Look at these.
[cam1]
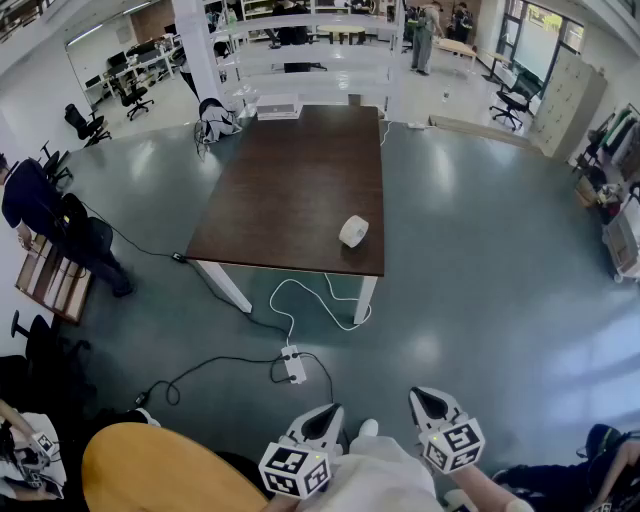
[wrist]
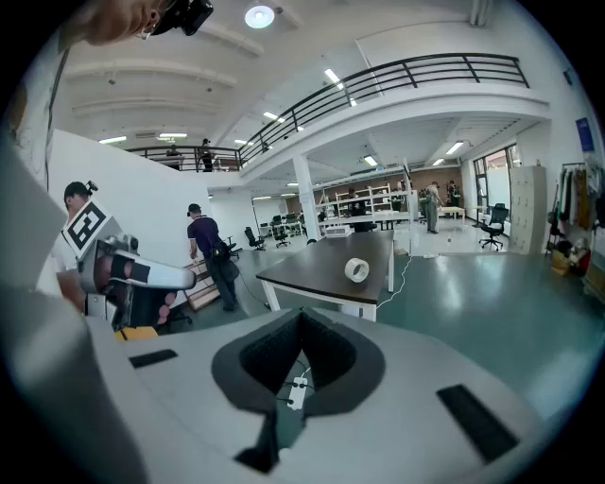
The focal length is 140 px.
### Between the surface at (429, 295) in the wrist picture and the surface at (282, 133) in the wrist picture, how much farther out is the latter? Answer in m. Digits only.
2.38

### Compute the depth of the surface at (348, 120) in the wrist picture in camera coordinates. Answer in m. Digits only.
2.35

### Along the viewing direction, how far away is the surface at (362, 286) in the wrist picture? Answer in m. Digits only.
0.64

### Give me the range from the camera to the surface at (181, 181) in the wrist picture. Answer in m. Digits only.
2.13

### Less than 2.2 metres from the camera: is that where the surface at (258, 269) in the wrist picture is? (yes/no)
no

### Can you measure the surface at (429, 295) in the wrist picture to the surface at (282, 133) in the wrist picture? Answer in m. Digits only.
5.17

